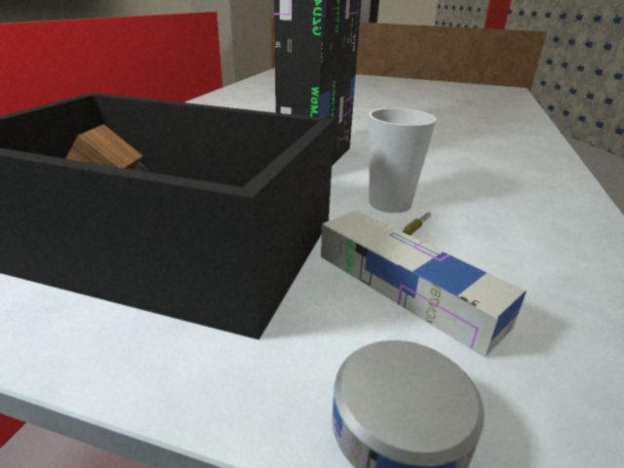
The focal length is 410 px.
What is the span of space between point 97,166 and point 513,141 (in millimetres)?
726

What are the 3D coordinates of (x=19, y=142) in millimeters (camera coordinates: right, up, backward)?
(-288, 90, -407)

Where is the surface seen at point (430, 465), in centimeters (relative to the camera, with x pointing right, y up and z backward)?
(5.8, -11.4, -20.4)

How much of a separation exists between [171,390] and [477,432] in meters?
0.189

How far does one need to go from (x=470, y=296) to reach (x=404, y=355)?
0.081 meters

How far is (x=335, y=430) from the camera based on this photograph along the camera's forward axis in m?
0.240

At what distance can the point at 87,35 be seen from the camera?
0.940 metres

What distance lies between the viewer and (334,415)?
240mm

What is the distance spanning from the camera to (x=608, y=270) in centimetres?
41.2

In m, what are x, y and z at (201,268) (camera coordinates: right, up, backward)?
(-0.080, -0.025, -0.298)

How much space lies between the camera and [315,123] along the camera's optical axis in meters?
0.417

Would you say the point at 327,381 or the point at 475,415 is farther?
the point at 327,381

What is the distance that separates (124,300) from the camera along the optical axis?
343mm

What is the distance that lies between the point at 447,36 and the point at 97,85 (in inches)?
38.79

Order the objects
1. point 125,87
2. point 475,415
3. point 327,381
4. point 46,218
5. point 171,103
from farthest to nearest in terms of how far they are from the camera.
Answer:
point 125,87 > point 171,103 > point 46,218 > point 327,381 > point 475,415

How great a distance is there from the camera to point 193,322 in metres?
0.329

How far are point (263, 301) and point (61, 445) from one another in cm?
90.2

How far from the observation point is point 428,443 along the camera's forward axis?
0.688ft

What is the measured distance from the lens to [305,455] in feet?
0.782

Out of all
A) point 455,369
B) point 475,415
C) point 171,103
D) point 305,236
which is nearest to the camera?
point 475,415

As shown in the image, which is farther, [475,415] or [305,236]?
[305,236]

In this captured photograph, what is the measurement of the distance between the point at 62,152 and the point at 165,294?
0.249m
